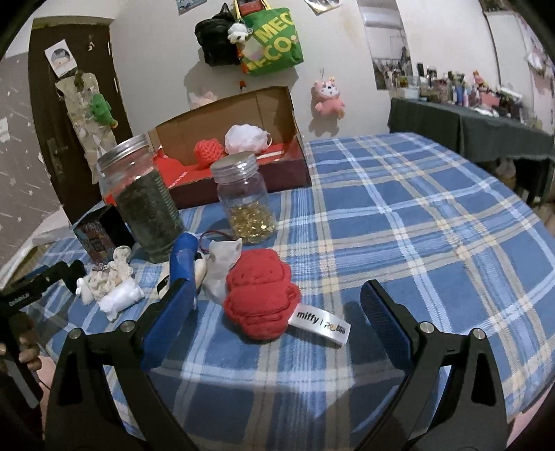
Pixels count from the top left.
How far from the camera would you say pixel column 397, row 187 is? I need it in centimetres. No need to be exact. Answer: 22
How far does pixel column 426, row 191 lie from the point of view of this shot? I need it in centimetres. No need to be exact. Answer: 20
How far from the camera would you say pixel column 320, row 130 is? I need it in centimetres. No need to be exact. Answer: 125
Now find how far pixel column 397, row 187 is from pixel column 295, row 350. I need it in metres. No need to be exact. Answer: 0.21
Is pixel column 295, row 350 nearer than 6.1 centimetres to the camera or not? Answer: no
